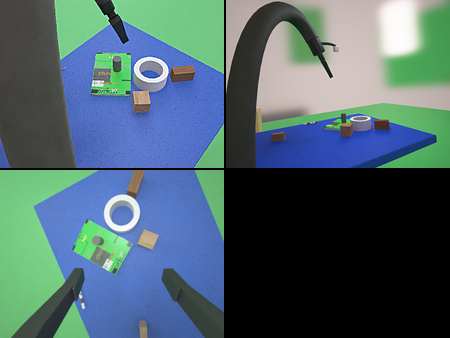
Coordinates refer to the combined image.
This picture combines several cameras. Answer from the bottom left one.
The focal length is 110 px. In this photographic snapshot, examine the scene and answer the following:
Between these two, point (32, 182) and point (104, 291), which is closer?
point (104, 291)

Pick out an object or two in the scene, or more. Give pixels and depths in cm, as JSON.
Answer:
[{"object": "book", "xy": [104, 252], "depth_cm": 39.5}, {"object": "block", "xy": [147, 239], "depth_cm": 34.0}, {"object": "cylinder", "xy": [97, 240], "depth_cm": 34.3}, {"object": "pen", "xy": [82, 300], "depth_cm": 42.1}]

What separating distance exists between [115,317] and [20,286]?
1.547 metres

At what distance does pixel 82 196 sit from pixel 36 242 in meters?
1.232

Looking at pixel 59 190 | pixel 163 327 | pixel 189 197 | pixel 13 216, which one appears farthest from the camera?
pixel 13 216

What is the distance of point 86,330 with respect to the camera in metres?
1.340

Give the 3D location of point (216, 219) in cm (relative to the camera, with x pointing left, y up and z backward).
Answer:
(-99.9, 33.3, -108.0)

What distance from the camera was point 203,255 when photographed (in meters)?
0.365

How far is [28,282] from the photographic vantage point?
1.399m

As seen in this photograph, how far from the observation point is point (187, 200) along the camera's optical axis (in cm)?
36.0

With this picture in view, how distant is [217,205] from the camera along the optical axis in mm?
1071

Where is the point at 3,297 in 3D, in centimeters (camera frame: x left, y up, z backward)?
(140.6, -55.9, -146.2)

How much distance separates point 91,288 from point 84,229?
8.60 inches

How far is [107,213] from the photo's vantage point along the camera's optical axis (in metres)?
0.349

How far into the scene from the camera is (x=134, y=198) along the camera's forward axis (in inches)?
14.88

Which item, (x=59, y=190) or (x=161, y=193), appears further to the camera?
(x=59, y=190)

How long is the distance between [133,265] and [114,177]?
0.308m

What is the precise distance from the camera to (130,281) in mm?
402
